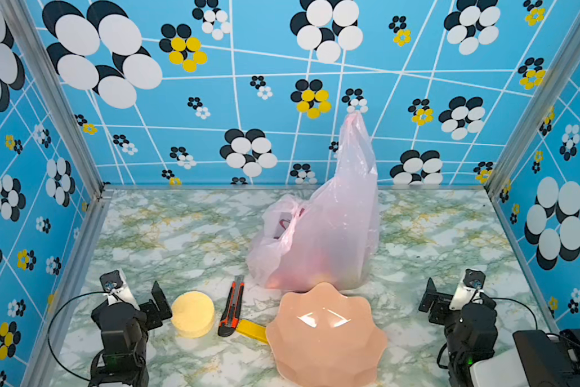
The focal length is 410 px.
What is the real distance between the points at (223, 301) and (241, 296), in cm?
4.5
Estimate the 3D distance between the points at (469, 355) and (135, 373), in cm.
56.9
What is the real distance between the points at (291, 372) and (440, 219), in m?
0.613
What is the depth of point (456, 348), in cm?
76.1
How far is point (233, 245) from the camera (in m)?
1.096
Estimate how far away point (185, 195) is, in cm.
121.7
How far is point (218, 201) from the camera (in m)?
1.203
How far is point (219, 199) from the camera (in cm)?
120.5
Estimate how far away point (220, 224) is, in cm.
114.6
